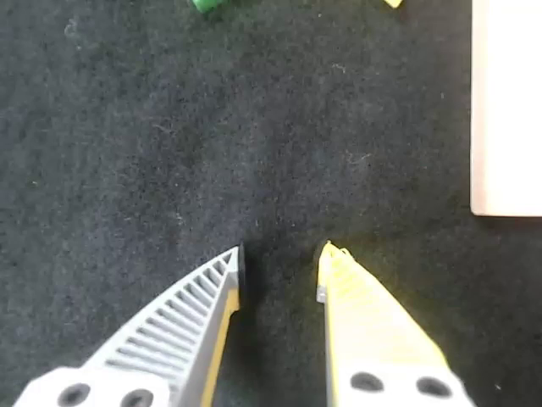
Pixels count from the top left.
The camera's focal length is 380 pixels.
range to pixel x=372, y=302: 0.095 m.
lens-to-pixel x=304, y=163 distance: 0.122 m.
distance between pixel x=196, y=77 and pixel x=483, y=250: 0.105 m.
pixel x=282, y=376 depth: 0.123 m.
